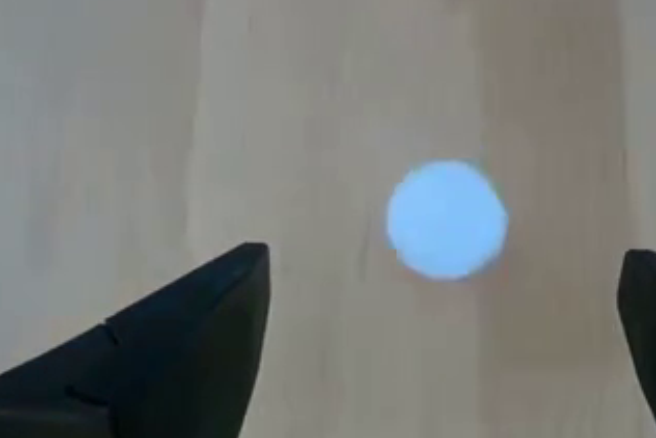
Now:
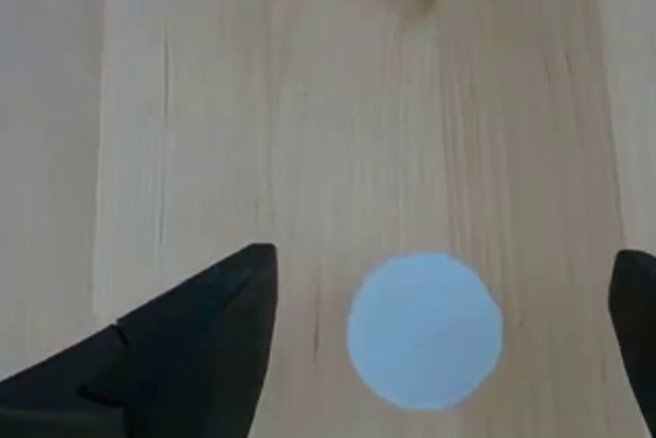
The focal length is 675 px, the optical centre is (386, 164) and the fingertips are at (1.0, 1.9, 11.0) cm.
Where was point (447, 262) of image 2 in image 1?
[467, 170]
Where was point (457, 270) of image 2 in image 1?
[474, 184]
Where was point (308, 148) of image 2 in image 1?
[364, 104]
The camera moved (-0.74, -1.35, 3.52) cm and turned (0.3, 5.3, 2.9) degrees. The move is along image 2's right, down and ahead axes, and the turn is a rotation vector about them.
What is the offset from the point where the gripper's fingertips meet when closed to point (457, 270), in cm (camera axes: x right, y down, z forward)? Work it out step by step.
Match in image 1: (474, 184)
Lens distortion: small
With the camera's turn undone = (474, 184) rotated by (-0.3, -5.3, -2.9) degrees = (412, 184)
Parallax in y = 184 - 270 = -86 px
Pixels from centre = 184 - 164 = 20 px
Depth = (focal length × move down - pixels from centre × move ahead) / parallax = (675 × (-1.35) - 20 × 3.52) / (-86) = (-911.25 - 70.4) / (-86) = -981.65 / (-86) = 11.4 cm
Right of the camera = (x - centre x) × depth / focal length = (457 - 386) × 11.4 / 675 = 1.2 cm
Down from the camera = (y - centre y) × depth / focal length = (270 - 164) × 11.4 / 675 = 1.8 cm
Offset = (right, down, depth) - fingertips = (1.2, 1.8, 11.4) - (1.0, 1.9, 11.0) = (0.2, -0.1, 0.4) cm
Between the fingers? yes
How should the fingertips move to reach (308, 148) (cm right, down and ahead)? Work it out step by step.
Match in image 1: (364, 104)
Lens distortion: small
With the camera's turn undone = (364, 104) rotated by (-0.3, -5.3, -2.9) degrees = (298, 110)
Parallax in y = 110 - 148 = -38 px
Pixels from centre = 110 - 164 = -54 px
Depth = (focal length × move down - pixels from centre × move ahead) / parallax = (675 × (-1.35) - (-54) × 3.52) / (-38) = (-911.25 - (-190.08)) / (-38) = -721.17 / (-38) = 19.0 cm
Right of the camera = (x - centre x) × depth / focal length = (308 - 386) × 19.0 / 675 = -2.2 cm
Down from the camera = (y - centre y) × depth / focal length = (148 - 164) × 19.0 / 675 = -0.5 cm
Offset = (right, down, depth) - fingertips = (-2.2, -0.5, 19.0) - (1.0, 1.9, 11.0) = (-3.2, -2.4, 8.0) cm
Between the fingers? no
